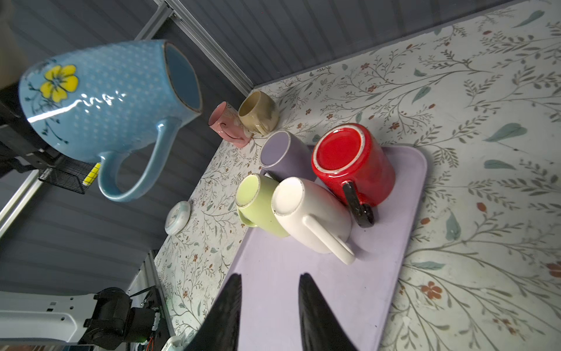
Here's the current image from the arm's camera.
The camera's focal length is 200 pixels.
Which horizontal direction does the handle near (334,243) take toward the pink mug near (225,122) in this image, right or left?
left
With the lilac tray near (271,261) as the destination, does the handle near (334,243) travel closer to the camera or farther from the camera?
farther
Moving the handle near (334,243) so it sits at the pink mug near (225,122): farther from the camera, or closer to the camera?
farther
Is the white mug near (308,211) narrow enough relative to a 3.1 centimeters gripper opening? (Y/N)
N
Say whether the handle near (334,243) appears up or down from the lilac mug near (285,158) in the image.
down
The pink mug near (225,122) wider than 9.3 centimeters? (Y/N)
N
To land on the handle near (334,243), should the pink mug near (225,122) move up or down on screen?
down
